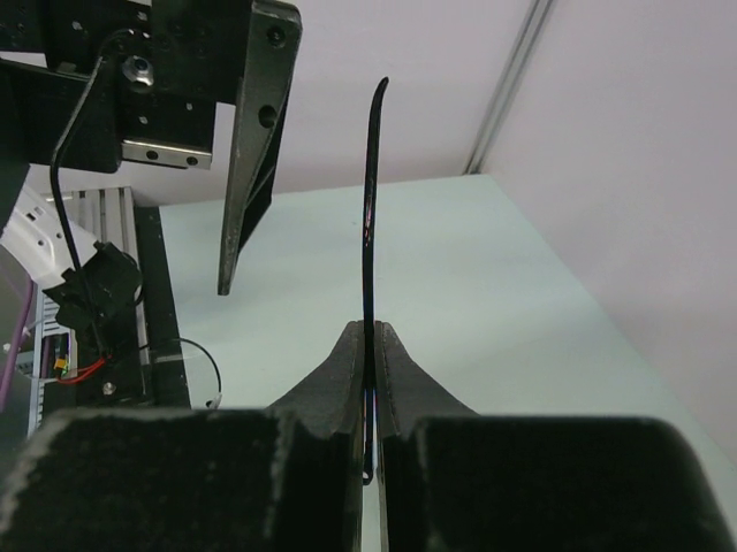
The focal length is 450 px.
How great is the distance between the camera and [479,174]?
3.372ft

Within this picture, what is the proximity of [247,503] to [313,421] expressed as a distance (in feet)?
0.13

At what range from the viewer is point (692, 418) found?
0.68m

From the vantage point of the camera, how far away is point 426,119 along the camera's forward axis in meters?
0.92

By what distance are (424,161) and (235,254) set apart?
2.825ft

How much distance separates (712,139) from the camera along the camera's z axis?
60.4cm

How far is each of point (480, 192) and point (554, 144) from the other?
183 mm

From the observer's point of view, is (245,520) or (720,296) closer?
(245,520)

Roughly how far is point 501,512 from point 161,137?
25.9cm

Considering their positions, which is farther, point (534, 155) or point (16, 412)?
point (534, 155)

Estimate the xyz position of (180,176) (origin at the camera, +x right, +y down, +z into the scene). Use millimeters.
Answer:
(-351, -187, 814)

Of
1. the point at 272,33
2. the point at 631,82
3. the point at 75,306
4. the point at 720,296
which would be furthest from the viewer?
the point at 631,82

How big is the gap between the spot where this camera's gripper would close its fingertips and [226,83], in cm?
14.4

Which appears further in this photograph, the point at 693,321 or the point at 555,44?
the point at 555,44

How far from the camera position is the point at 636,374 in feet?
2.36

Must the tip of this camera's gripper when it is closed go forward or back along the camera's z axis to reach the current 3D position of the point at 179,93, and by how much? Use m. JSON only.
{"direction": "forward", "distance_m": 0.063}

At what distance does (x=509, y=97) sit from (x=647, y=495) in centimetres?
101.6

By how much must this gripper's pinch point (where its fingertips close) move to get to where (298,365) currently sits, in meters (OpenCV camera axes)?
(-0.102, 0.102, 0.474)

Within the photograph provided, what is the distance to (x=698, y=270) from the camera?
64.8cm

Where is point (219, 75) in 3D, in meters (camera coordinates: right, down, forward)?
(-0.072, -0.095, 0.209)

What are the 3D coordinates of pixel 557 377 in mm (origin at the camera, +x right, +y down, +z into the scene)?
(283, 152, 689)

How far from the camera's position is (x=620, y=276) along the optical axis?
76.7 centimetres

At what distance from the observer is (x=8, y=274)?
63.2 centimetres

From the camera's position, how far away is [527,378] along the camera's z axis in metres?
0.68

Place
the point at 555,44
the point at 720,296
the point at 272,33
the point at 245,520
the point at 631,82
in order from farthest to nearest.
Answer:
the point at 555,44, the point at 631,82, the point at 720,296, the point at 272,33, the point at 245,520

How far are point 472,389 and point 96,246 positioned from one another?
0.52m

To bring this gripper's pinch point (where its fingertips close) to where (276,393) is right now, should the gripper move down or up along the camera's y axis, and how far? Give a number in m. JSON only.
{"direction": "down", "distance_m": 0.134}
